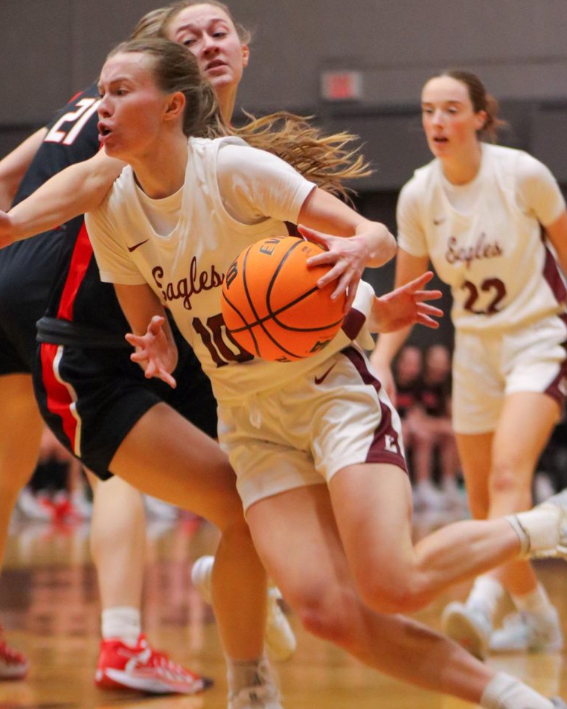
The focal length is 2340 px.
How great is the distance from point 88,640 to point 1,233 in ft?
11.3

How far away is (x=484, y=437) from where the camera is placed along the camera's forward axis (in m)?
8.32

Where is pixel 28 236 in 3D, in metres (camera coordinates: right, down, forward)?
(-0.56, -0.26, 5.10)

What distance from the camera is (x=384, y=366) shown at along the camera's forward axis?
7975mm

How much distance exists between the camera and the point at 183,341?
5940mm

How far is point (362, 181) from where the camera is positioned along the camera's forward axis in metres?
21.5

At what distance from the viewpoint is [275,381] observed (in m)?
5.17

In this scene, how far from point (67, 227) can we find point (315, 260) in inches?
78.4

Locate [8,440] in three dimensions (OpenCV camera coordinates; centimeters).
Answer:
(-81, 25, 691)

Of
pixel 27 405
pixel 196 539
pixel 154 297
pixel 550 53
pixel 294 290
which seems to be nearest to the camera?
pixel 294 290

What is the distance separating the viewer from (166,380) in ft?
16.9

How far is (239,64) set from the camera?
19.3 ft

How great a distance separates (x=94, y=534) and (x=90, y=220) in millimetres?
1800

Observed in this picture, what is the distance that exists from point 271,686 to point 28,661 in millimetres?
2119

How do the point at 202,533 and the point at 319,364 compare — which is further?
the point at 202,533

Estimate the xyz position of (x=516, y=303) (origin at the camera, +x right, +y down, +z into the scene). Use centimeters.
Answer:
(81, -18, 814)

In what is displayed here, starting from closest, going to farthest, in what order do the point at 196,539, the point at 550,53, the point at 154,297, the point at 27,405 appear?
the point at 154,297, the point at 27,405, the point at 196,539, the point at 550,53

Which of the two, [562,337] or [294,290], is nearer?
[294,290]

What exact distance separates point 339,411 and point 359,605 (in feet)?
1.38

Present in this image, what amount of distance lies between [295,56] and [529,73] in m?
2.40

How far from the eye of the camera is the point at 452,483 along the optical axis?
18.8m

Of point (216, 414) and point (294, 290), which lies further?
point (216, 414)

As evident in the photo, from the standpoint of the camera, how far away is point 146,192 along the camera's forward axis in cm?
524
